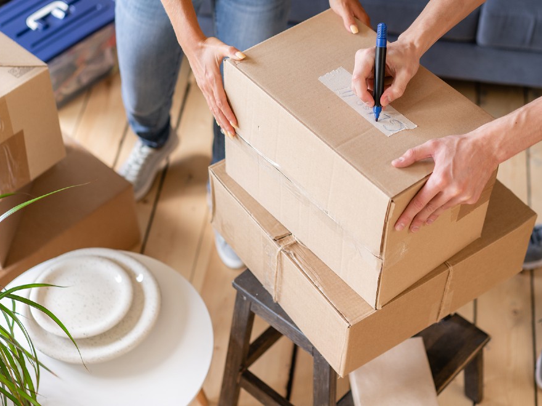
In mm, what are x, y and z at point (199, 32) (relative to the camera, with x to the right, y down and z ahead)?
(-129, -307, 1250)

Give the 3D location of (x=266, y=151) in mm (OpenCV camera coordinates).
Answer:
(-6, -78, 1034)

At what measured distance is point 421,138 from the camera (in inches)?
37.3

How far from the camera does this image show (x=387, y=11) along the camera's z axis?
6.45 feet

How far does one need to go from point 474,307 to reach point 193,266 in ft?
2.40

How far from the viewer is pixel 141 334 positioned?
119cm

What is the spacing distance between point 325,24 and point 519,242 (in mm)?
488

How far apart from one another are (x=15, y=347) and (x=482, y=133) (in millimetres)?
710

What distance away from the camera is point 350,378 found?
1.30 m

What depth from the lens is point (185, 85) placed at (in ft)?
7.54

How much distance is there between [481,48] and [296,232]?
1206mm

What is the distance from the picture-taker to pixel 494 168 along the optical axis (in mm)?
958

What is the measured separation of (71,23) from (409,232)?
154 cm

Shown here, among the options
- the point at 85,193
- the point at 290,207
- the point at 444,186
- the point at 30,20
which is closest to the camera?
the point at 444,186

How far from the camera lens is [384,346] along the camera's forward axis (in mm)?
1114

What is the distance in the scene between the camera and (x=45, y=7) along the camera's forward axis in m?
2.12

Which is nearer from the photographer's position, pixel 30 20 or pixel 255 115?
pixel 255 115

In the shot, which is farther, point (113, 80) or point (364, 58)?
point (113, 80)

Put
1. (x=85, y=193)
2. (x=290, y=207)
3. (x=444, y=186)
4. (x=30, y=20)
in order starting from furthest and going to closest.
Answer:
1. (x=30, y=20)
2. (x=85, y=193)
3. (x=290, y=207)
4. (x=444, y=186)

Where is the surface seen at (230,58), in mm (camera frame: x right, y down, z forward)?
(-60, -214, 1027)

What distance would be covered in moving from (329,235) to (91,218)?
82 cm

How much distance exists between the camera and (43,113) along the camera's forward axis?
1.39m

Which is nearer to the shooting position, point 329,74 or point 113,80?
point 329,74
